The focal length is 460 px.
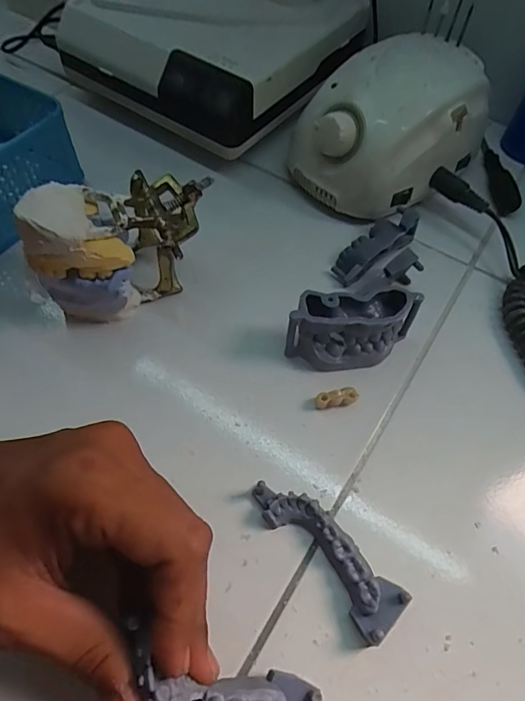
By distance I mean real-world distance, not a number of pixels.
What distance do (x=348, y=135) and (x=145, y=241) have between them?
0.159 meters

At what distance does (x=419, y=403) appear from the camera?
0.280 meters

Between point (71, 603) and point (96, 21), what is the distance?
0.404m

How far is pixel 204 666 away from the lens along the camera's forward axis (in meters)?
0.182

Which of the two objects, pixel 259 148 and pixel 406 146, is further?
pixel 259 148

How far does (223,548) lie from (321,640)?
6.2 centimetres

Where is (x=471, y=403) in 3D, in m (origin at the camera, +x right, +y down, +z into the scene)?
(0.129, 0.033, 0.283)

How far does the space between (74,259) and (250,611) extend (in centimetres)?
20.3

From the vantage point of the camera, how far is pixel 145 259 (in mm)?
340

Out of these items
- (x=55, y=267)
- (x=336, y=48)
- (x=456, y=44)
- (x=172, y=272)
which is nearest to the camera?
(x=55, y=267)

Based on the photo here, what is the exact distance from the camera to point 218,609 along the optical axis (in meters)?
0.219

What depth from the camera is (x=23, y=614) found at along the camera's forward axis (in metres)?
0.167

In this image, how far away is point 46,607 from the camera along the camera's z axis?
171 mm

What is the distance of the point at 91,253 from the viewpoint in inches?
9.86

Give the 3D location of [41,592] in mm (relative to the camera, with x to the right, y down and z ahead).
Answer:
(-83, 91, 172)

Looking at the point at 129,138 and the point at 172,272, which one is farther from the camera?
the point at 129,138

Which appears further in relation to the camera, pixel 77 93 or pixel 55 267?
pixel 77 93

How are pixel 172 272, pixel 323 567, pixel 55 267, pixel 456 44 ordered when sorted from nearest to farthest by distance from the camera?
pixel 323 567, pixel 55 267, pixel 172 272, pixel 456 44

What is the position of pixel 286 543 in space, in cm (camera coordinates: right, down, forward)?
(1.2, 10.0, 23.7)

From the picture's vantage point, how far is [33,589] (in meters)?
0.170

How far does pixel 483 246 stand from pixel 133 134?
12.02 inches

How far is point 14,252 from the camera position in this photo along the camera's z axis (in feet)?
1.065

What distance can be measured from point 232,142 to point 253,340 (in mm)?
166
